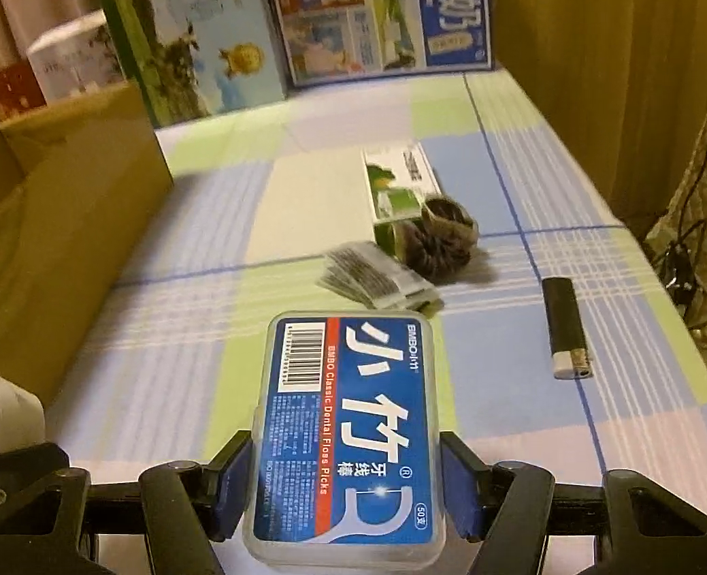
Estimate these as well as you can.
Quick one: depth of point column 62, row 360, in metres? ~0.342 m
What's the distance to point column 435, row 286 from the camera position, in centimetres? ~35.6 cm
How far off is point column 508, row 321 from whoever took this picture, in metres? ~0.322 m
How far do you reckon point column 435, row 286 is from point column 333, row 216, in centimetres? ~12.6 cm
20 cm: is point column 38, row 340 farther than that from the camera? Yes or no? yes
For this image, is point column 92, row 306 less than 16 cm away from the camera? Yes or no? no
